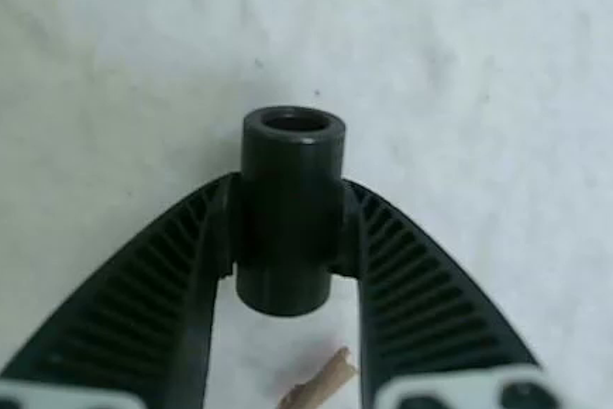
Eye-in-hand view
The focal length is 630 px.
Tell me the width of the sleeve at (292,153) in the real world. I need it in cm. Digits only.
1.9

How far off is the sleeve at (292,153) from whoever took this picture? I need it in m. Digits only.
0.110

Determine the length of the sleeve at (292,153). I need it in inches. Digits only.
1.6

